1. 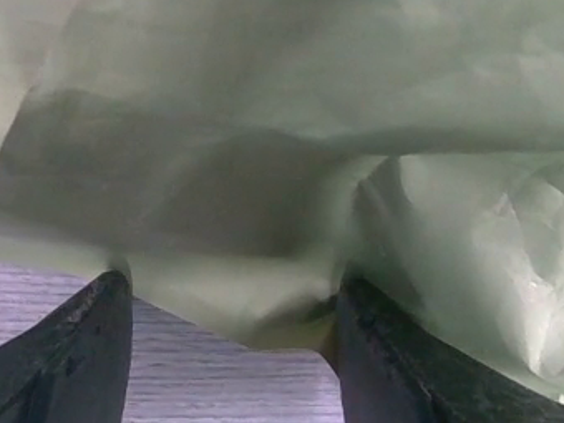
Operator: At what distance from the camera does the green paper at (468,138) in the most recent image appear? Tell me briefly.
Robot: Around 15.3 cm.
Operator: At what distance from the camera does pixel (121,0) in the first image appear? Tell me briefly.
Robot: 13.7 cm or so.
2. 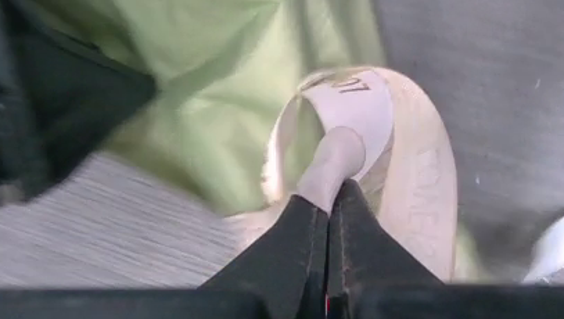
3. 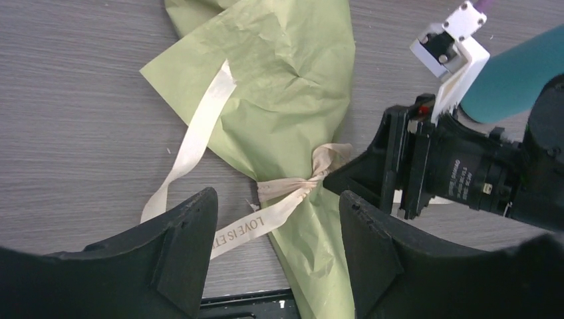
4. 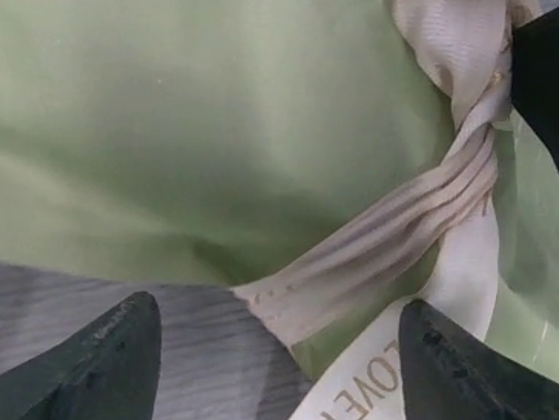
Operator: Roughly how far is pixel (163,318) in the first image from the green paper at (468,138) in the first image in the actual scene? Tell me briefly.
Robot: About 7.5 cm, straight-line.
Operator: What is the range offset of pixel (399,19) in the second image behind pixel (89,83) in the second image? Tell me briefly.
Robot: Looks like 4.0 cm.
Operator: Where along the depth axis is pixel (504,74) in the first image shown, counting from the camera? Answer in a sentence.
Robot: It's roughly 14.9 cm from the lens.
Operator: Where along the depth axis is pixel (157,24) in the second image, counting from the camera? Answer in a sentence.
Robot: I'd say 26.3 cm.
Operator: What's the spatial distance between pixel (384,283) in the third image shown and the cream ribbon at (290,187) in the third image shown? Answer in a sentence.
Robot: It comes to 20.9 cm.
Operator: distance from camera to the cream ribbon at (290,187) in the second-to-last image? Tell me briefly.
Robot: 29.1 cm or so.
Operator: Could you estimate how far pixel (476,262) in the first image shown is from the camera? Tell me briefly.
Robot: Close to 14.8 cm.
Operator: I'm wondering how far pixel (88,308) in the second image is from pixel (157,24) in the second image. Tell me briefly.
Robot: About 24.2 cm.
